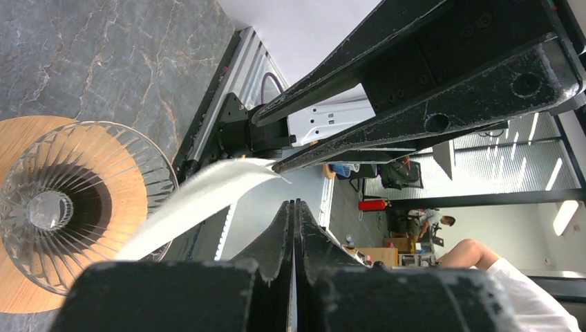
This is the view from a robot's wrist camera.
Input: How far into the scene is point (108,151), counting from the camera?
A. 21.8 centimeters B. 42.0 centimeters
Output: A. 21.8 centimeters
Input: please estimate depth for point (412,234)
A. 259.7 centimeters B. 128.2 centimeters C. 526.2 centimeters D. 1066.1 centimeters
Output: C. 526.2 centimeters
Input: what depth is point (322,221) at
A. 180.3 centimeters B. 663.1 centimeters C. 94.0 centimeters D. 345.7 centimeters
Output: C. 94.0 centimeters
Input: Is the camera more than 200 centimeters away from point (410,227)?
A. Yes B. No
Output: A. Yes
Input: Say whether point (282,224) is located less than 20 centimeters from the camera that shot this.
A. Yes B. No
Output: A. Yes
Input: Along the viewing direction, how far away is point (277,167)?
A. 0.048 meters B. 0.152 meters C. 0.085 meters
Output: B. 0.152 meters
